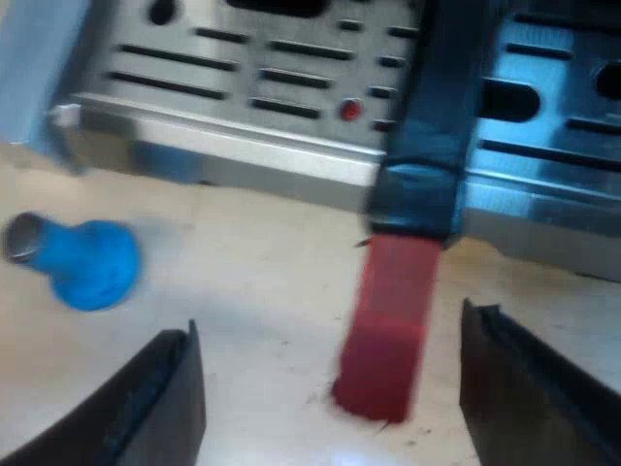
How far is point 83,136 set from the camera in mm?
304

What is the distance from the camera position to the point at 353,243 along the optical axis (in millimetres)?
317

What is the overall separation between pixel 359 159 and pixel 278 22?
8.6 cm

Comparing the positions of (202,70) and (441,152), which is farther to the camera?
(202,70)

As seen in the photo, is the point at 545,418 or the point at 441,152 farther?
the point at 441,152

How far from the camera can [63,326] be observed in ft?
1.083

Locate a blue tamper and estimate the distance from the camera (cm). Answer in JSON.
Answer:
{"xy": [87, 262], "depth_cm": 30.8}

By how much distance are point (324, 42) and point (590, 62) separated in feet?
0.397

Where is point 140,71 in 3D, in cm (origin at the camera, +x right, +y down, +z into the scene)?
(-9.0, -8.6, 29.9)

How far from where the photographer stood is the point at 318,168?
0.900ft

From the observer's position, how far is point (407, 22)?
0.923 feet

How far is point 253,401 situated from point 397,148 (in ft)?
0.590

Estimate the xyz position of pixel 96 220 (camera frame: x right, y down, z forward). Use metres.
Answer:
(-0.123, -0.013, 0.328)

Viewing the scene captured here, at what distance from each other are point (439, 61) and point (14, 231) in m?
0.200

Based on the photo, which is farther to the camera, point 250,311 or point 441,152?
point 250,311

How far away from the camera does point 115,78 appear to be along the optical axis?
0.305 m

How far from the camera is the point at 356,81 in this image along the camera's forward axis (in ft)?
0.921

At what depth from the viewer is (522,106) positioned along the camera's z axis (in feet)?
0.880
